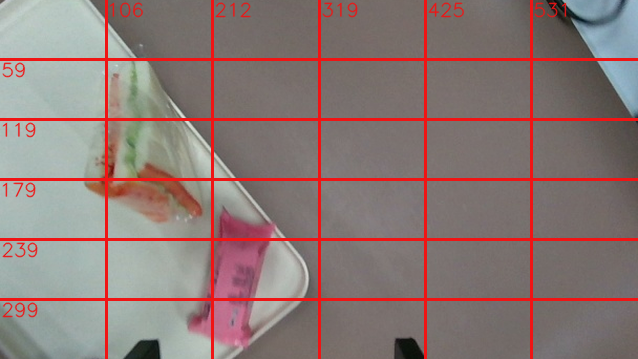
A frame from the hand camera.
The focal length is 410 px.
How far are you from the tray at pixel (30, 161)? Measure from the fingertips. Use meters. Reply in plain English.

I'd put it at 0.348 m.

